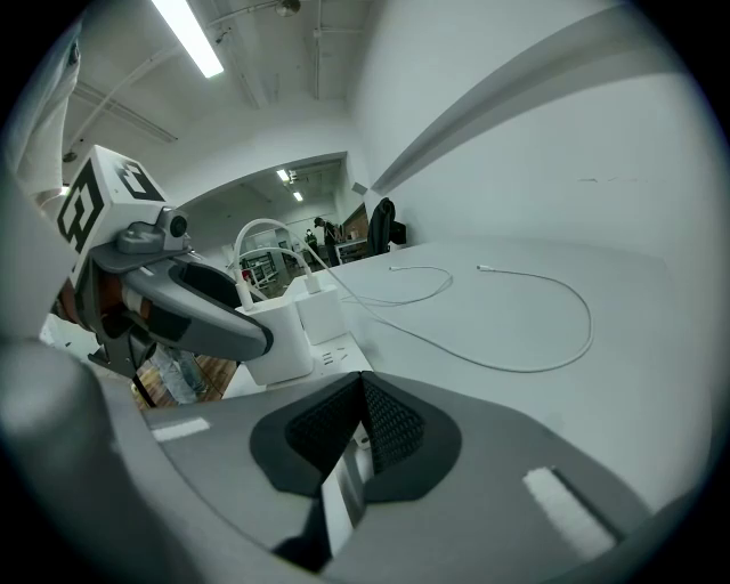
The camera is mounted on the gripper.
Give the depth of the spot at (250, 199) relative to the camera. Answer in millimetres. around 4414 mm
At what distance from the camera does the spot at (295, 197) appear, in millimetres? around 4794 mm
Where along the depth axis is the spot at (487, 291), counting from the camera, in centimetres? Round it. around 26 cm
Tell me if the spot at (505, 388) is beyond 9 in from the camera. no
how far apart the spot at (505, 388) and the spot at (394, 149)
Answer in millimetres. around 1848 mm
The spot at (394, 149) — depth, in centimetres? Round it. around 133 cm
